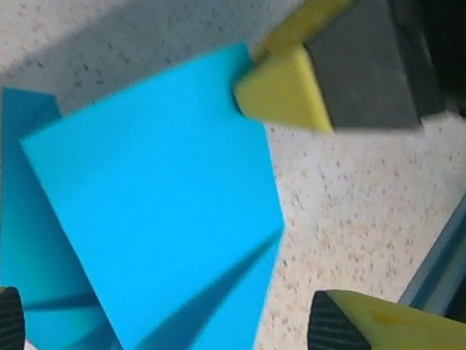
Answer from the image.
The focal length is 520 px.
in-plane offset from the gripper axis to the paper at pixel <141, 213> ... 0.009 m left and 0.049 m down.
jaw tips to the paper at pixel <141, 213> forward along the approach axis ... 0.097 m.
